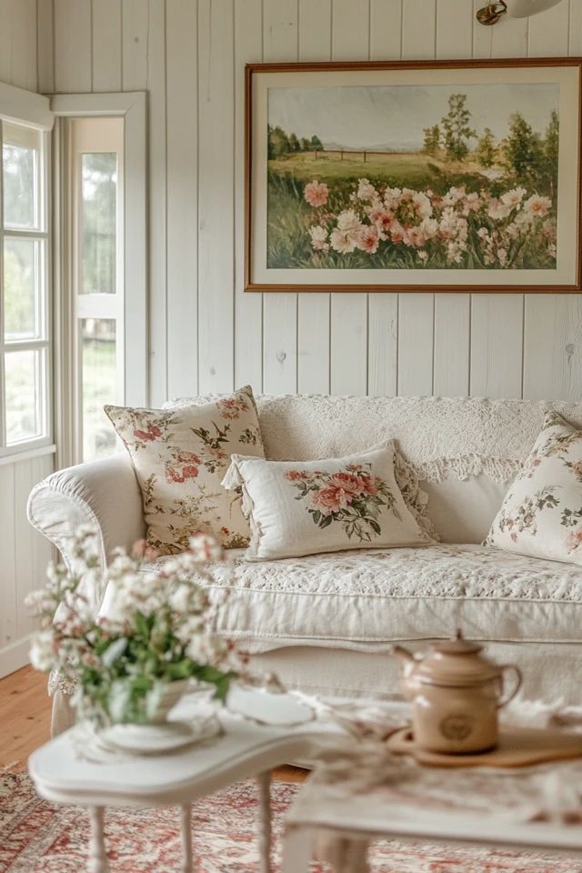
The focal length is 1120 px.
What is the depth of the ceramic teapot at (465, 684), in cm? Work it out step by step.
Opposite edges: (401, 682), (522, 682)
Actual size ≈ 18.6 cm
Apparent size = 522 - 401 = 121 px
Depth = focal length · actual size / apparent size = 1120 · 18.6 / 121 = 172.2 cm
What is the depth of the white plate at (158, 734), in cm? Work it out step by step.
Opposite edges: (96, 742), (222, 730)
Actual size ≈ 19.6 cm
Apparent size = √((222 - 96)² + (742 - 730)²) = 127 px
Depth = focal length · actual size / apparent size = 1120 · 19.6 / 127 = 172.9 cm
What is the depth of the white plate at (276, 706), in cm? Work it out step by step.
Opposite edges: (226, 703), (315, 713)
Actual size ≈ 15.7 cm
Apparent size = √((315 - 226)² + (713 - 703)²) = 90 px
Depth = focal length · actual size / apparent size = 1120 · 15.7 / 90 = 195.4 cm
